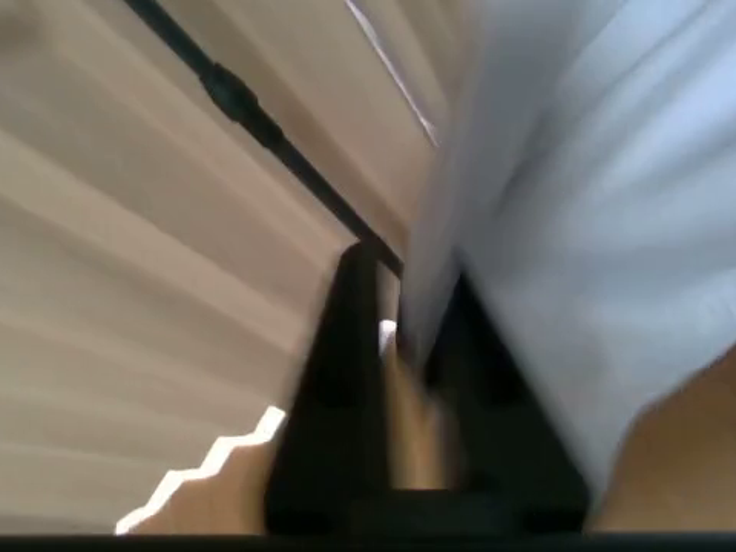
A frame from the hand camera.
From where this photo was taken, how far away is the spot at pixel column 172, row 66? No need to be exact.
59 cm.

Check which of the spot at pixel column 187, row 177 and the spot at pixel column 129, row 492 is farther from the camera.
The spot at pixel column 129, row 492.

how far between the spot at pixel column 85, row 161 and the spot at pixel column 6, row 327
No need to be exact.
34 cm.

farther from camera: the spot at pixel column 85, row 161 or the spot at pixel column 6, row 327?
The spot at pixel column 6, row 327.

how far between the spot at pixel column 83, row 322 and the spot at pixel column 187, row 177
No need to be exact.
32 cm.

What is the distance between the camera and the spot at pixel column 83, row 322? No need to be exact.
82 cm.

